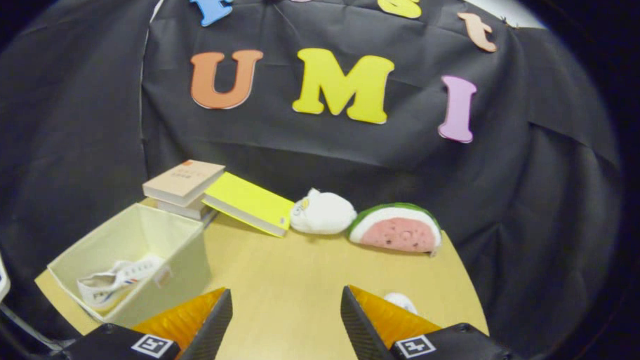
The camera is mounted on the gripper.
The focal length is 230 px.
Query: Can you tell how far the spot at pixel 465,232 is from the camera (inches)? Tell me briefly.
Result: 37.9 inches from the camera.
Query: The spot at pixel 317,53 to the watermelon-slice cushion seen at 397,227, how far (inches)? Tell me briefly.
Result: The distance is about 29.5 inches.
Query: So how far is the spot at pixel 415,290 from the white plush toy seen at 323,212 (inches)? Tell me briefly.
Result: My estimate is 14.2 inches.
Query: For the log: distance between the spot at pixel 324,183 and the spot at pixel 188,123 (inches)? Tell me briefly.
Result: Roughly 26.4 inches.
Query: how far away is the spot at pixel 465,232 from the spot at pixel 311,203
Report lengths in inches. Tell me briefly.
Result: Just about 34.6 inches.
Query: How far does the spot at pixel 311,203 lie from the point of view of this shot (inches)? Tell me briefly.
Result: Its depth is about 25.6 inches.
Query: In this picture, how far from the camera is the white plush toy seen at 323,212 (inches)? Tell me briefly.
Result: About 25.3 inches from the camera.
